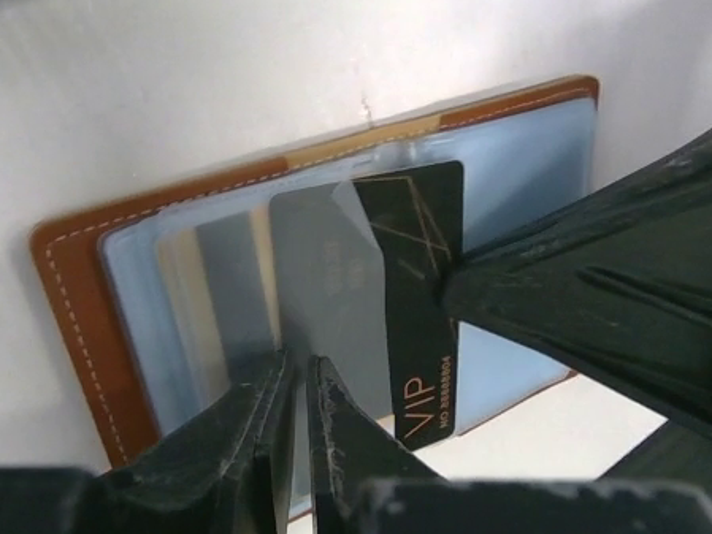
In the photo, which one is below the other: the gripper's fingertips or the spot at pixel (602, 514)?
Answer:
the spot at pixel (602, 514)
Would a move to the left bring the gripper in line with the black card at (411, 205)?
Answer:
no
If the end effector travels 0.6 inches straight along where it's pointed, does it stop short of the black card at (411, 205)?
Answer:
yes
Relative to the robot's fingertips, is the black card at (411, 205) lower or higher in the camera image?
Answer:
higher
